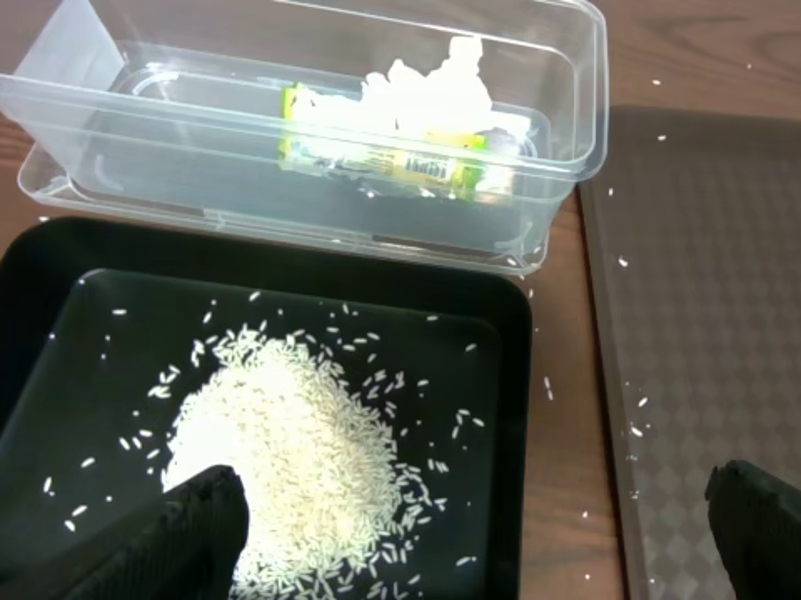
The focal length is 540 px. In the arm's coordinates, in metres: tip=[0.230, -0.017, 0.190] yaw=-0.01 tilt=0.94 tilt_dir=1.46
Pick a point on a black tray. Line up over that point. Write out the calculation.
Black tray: at (45, 384)
Spot straight below the gripper: (415, 546)
Gap right in the picture: about -0.200 m
Gap up in the picture: about 0.075 m
Picture right, in the arm's axes = (cos(yaw), sin(yaw)) = (cos(-0.01), sin(-0.01)) = (1.000, -0.010)
Picture up, in the arm's axes = (-sin(yaw), cos(yaw)) = (0.010, 1.000)
Move = gap right * picture right + gap up * picture up = -0.200 * (1.000, -0.010) + 0.075 * (0.010, 1.000) = (-0.199, 0.077) m
Goal = tip + move = (0.230, -0.017) + (-0.199, 0.077) = (0.031, 0.060) m
Length of the move = sqrt((-0.199)^2 + 0.077^2) = 0.213 m
Lined up to begin with (within 0.02 m)? 0.213 >= 0.02, so no
